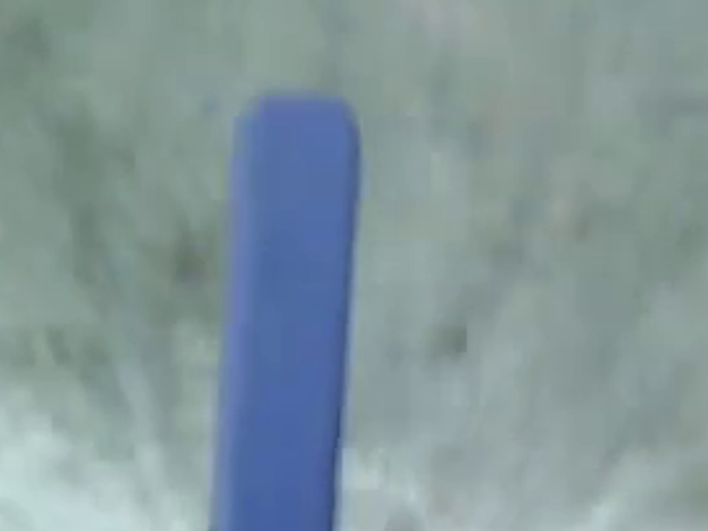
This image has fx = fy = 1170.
<question>What depth would a depth sensor at the camera report for pixel column 680, row 143? (Unit: centimeters) Roughly is fine.</question>
<answer>16 cm</answer>
<question>Quick one: pixel column 185, row 34 nearer the lens than pixel column 665, row 457? True or false?</question>
<answer>true</answer>
<question>From pixel column 652, row 141, how far is pixel column 102, row 187? (Unit: centimeters) Roughly is fine.</question>
<answer>7 cm</answer>
